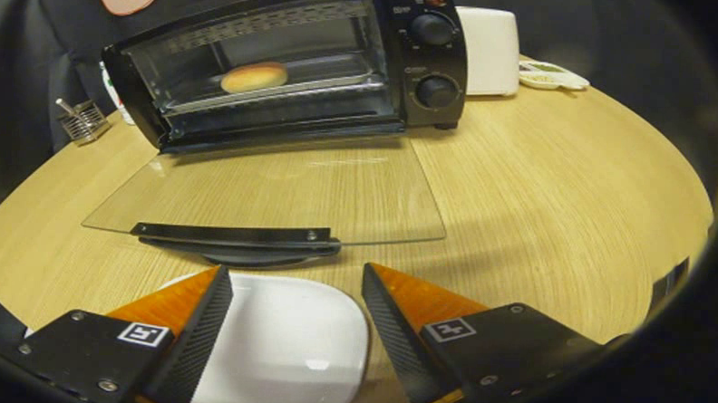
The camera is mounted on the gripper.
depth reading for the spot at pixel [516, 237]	202 millimetres
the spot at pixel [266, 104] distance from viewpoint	280 millimetres
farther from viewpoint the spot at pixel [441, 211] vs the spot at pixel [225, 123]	the spot at pixel [225, 123]
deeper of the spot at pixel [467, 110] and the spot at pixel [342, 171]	the spot at pixel [467, 110]
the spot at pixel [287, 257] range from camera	176 millimetres
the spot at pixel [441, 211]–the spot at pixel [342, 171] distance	108 millimetres
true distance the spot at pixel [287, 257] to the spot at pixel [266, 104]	193 millimetres
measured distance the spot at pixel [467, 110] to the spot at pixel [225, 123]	307 millimetres
